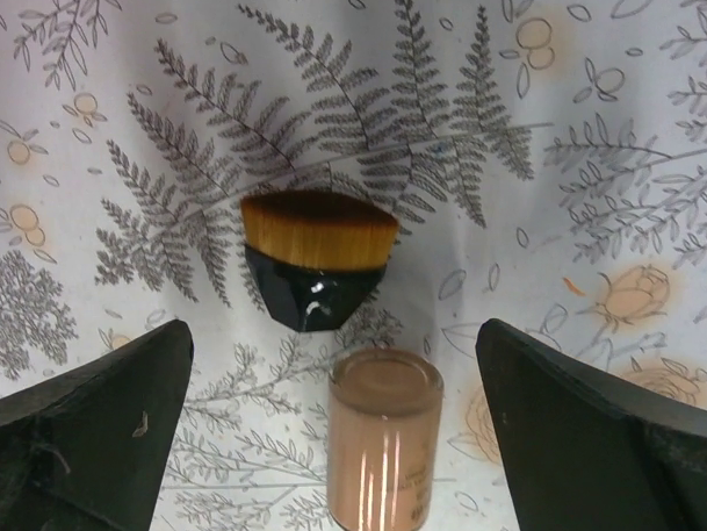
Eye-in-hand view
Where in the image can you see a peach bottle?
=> (383, 438)
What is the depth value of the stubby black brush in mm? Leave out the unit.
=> 141
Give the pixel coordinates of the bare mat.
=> no bare mat in view
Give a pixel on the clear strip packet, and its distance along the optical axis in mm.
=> clear strip packet not visible
